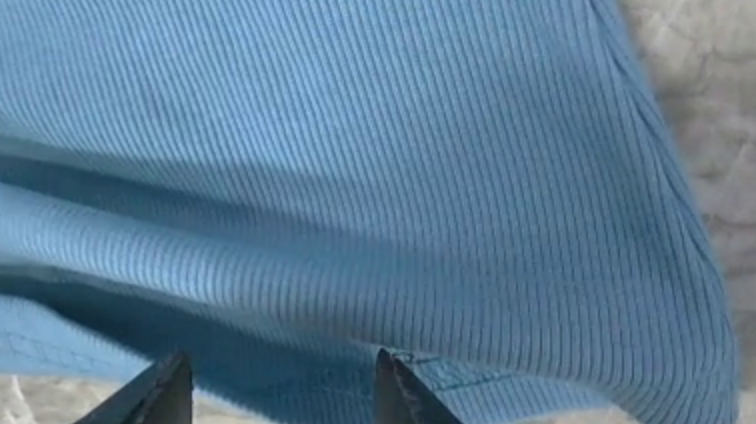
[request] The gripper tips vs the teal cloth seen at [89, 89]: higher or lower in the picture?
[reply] lower
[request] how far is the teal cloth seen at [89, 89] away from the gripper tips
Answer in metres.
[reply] 0.069
